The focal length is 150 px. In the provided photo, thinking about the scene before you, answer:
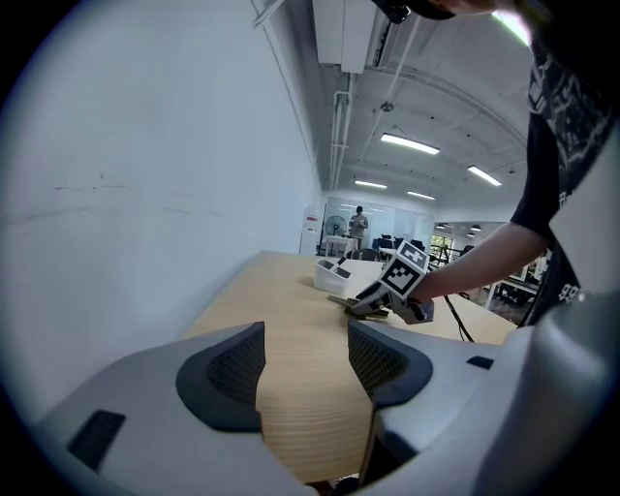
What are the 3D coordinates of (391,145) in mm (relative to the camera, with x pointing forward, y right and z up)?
(3232, 2295, 2869)

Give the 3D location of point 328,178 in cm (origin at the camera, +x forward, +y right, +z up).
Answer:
(490.8, 71.2, 252.5)

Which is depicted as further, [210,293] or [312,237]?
[312,237]

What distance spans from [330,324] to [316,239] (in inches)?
102.31

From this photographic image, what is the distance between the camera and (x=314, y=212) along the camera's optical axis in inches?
111.86

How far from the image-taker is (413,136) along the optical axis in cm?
259.4

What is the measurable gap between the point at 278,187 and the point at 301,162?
1.02 meters

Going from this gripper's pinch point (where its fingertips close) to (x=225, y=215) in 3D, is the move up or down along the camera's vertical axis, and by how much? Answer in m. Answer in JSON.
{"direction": "up", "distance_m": 0.210}

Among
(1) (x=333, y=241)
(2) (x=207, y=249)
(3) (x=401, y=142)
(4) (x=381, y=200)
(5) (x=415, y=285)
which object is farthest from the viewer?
(4) (x=381, y=200)

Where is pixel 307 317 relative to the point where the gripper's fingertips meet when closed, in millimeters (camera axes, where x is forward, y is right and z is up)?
(221, -11, -110)

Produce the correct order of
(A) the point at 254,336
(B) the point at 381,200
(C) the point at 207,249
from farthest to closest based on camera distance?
(B) the point at 381,200
(C) the point at 207,249
(A) the point at 254,336

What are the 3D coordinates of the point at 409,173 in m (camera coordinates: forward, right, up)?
(4.344, 3.633, 2.732)

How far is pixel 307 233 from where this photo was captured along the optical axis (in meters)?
2.85

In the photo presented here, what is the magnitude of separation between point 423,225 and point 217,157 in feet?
19.46

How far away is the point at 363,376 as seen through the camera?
6.8 cm

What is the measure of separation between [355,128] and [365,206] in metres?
2.54

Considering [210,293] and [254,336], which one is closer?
[254,336]

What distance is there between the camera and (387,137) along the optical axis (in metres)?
2.19

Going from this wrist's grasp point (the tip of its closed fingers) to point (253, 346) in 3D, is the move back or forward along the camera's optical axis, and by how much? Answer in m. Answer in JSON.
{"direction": "back", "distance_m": 0.036}

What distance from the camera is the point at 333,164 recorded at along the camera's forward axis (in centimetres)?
375.9

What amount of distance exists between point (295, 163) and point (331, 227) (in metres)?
3.43

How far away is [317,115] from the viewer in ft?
7.85

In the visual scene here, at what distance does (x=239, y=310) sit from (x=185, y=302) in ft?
1.02

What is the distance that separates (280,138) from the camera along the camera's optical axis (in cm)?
106.7

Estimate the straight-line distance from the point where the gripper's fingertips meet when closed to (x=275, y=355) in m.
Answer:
0.17

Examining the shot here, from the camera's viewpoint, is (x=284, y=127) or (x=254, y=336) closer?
(x=254, y=336)

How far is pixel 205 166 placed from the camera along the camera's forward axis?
44.1 centimetres
